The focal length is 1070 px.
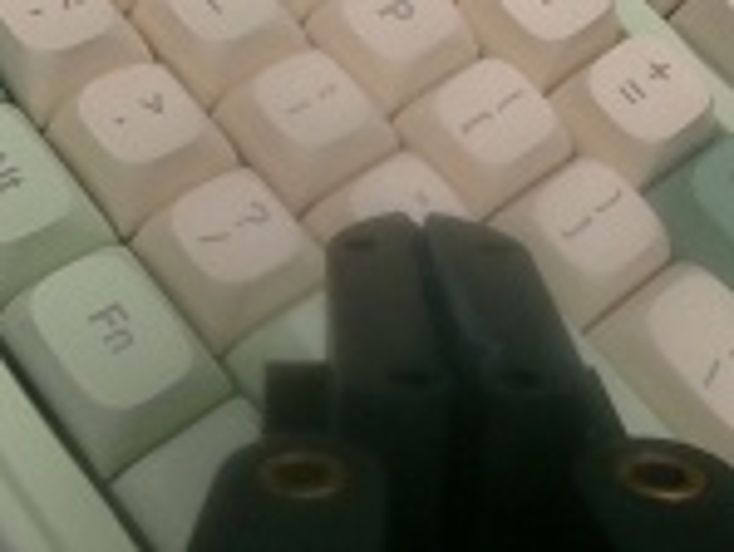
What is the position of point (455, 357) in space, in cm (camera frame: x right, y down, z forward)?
(0.7, 0.6, 8.3)

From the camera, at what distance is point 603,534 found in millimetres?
67

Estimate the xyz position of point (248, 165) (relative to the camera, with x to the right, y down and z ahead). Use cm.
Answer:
(-1.5, -1.4, 13.4)

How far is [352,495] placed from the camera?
0.227ft

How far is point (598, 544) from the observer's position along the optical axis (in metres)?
0.07

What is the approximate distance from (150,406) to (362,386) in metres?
0.04

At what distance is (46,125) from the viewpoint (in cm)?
13.1

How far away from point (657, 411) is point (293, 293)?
0.147 ft

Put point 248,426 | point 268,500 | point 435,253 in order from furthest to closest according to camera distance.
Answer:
point 248,426 > point 435,253 > point 268,500

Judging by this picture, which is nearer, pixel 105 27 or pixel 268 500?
pixel 268 500

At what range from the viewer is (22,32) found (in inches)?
5.11

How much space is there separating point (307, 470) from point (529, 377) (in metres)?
0.02

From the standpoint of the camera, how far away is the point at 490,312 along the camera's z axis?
8.7 centimetres

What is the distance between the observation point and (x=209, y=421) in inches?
4.52

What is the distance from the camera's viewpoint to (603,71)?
14.2 cm

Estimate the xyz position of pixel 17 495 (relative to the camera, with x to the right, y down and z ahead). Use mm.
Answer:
(-38, 24, 114)

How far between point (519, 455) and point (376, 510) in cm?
1.4

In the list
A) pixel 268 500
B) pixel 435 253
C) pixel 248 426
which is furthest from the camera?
pixel 248 426

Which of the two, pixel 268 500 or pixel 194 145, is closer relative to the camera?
pixel 268 500

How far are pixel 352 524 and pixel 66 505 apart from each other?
5.7 cm

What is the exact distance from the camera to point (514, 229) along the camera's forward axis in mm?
134
